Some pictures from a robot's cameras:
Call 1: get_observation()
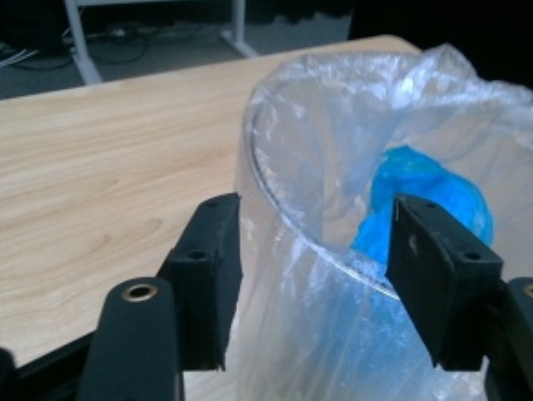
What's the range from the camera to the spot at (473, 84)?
22cm.
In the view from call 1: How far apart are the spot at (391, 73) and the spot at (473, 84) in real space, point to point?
5cm.
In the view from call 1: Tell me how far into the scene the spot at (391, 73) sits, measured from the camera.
22cm.
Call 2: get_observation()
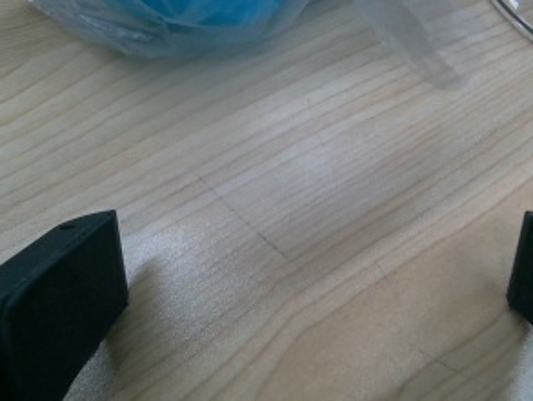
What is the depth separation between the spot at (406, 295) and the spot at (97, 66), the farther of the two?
4cm.
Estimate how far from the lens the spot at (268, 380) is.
9cm.
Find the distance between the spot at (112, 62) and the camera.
14cm.
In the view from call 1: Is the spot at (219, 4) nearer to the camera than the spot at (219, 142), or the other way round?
The spot at (219, 142).
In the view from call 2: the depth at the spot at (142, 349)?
10cm.
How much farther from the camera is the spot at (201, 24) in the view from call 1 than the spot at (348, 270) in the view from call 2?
203cm.
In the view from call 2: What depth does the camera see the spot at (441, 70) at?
13cm.
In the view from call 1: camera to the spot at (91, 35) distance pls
191cm.
